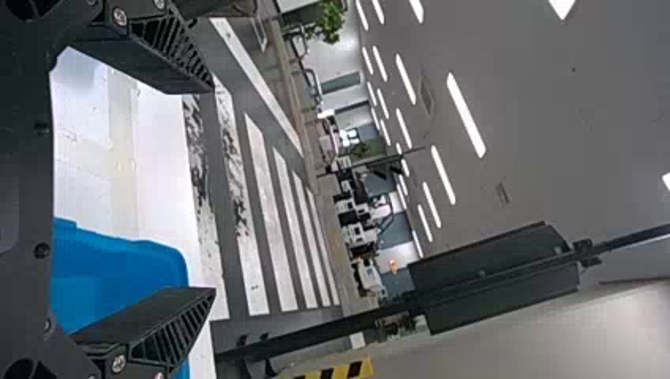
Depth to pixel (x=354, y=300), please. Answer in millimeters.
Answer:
6949 millimeters
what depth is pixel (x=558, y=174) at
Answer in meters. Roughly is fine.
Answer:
2.98 meters
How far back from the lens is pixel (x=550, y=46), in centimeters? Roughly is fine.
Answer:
262 centimeters
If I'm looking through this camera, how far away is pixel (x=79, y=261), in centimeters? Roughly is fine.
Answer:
34 centimeters
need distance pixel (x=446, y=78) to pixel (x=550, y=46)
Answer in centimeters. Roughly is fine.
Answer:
255 centimeters
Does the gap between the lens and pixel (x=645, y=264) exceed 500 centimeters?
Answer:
no
